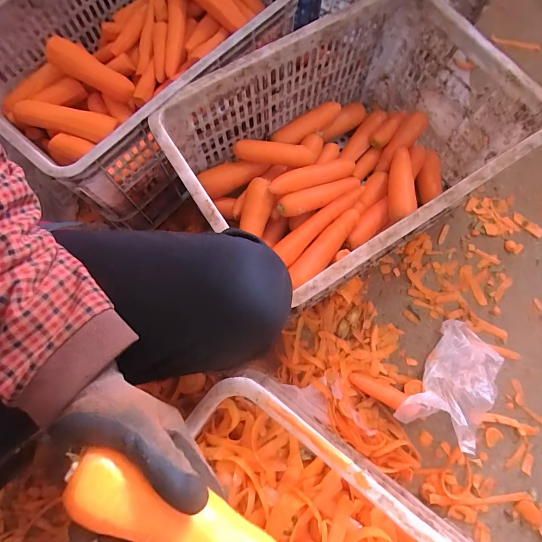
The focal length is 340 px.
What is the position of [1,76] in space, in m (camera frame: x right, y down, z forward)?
(-0.482, -0.350, 0.585)

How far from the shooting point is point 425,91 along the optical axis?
627 millimetres

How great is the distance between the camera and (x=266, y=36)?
541 mm

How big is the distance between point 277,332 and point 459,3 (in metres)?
0.722

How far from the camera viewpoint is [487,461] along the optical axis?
62.0 centimetres

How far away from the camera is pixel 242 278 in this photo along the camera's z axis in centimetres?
28.7

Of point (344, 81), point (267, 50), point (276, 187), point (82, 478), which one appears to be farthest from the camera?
point (344, 81)

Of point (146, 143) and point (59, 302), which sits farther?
point (146, 143)

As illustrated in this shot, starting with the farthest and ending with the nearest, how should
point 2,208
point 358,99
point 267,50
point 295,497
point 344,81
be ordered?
1. point 358,99
2. point 344,81
3. point 267,50
4. point 295,497
5. point 2,208

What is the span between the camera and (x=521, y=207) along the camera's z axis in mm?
724

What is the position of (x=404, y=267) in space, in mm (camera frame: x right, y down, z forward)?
(279, -10, 699)

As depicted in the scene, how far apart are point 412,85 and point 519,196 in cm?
34.9

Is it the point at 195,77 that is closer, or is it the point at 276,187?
the point at 195,77

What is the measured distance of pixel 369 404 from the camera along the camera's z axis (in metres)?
0.640

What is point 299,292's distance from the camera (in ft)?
1.349

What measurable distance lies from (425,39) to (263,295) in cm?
58.3

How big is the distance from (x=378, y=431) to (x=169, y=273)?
0.522 metres

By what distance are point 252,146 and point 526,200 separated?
24.31 inches

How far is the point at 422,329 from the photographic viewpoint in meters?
0.669

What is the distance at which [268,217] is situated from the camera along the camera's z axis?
2.029ft

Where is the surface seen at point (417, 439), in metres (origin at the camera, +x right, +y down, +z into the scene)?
(0.266, 0.304, 0.634)

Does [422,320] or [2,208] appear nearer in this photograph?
[2,208]

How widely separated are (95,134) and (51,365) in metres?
0.467
